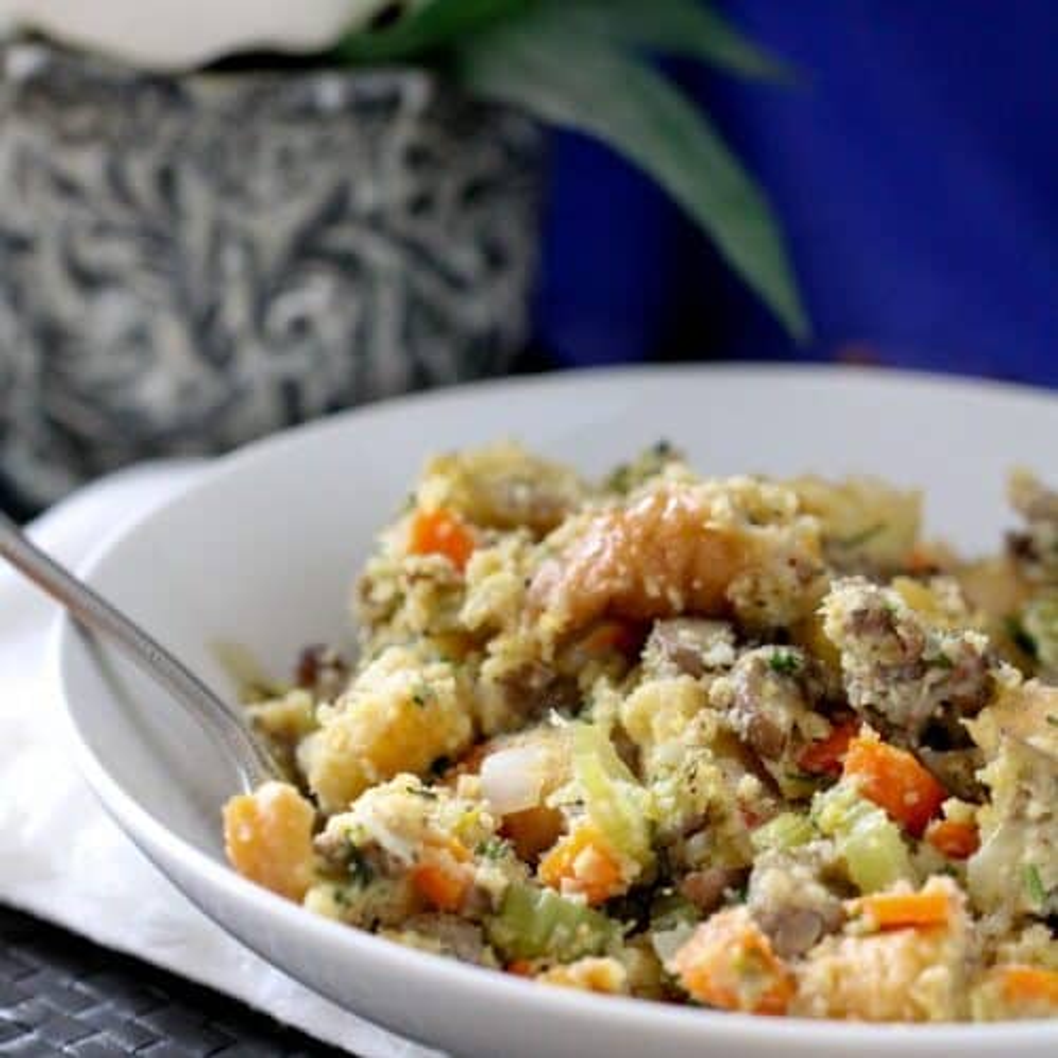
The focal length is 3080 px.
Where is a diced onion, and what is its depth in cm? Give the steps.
Pixel: (513, 779)
Edge pixels: (489, 807), (538, 748)
Size in the image = √((538 - 489)² + (807 - 748)²) = 77 px
Physical size ≈ 1.1 cm
Distance from the camera = focal length · physical size / size in the image = 3080 · 1.1 / 77 = 44.0 cm
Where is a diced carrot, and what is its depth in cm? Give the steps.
Pixel: (735, 965)
Edge pixels: (690, 938), (790, 999)
Size in the image = √((790 - 690)² + (999 - 938)²) = 117 px
Physical size ≈ 1.5 cm
Distance from the camera = focal length · physical size / size in the image = 3080 · 1.5 / 117 = 39.5 cm
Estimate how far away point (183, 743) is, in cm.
48.3
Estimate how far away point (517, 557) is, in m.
0.50
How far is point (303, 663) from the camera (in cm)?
52.8
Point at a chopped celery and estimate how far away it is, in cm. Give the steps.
Pixel: (612, 794)
Edge pixels: (580, 724), (644, 864)
Size in the image = √((644 - 580)² + (864 - 724)²) = 154 px
Physical size ≈ 2.2 cm
Distance from the camera = focal length · physical size / size in the image = 3080 · 2.2 / 154 = 44.0 cm
